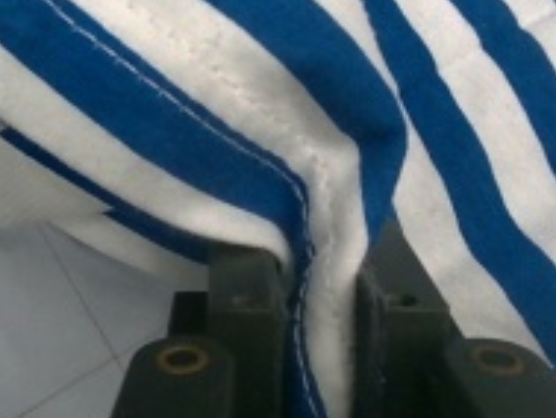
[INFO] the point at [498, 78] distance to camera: 121 millimeters
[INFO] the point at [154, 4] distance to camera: 74 millimeters
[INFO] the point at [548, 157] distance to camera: 116 millimeters
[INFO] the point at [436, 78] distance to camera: 121 millimeters
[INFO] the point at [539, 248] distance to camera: 103 millimeters
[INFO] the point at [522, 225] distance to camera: 104 millimeters
